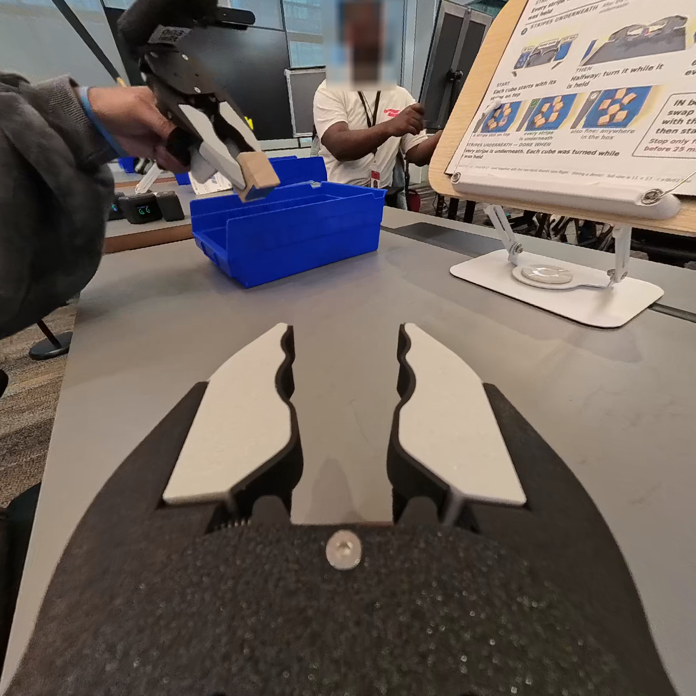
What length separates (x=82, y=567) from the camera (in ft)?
0.164

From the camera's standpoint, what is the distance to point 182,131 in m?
0.325

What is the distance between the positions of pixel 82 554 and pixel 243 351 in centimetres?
6.5

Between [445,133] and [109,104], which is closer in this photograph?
[109,104]

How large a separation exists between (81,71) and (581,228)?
529.8 cm

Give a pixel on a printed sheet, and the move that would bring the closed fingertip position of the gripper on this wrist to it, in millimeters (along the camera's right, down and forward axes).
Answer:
[587,94], offset (229, -232, 134)

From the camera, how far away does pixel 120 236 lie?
0.640m

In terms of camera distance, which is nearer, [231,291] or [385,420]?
[385,420]

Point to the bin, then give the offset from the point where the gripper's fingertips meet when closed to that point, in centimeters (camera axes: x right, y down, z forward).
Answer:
(297, 241), offset (-7.7, -15.5, 30.7)

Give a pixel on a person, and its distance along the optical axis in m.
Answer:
(367, 128), 1.041 m

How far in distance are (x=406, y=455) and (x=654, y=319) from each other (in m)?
0.417

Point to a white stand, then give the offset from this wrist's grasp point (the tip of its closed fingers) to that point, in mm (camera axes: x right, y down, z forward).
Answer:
(557,286), offset (274, -71, 237)

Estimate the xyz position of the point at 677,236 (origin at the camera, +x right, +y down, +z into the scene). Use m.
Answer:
(1.435, -0.486, 1.272)

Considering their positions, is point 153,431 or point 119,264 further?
point 119,264

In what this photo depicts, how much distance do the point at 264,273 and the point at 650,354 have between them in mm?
464

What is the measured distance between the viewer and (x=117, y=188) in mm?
1452

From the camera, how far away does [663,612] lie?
0.132 meters

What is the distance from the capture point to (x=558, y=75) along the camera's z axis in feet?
0.981

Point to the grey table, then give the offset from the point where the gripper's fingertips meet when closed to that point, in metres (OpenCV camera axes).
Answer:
[376,301], offset (0.039, -0.053, 0.249)

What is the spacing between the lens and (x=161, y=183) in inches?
58.19

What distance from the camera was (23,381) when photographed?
1.424 m

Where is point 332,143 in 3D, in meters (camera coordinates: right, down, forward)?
(-0.059, -0.778, 1.111)
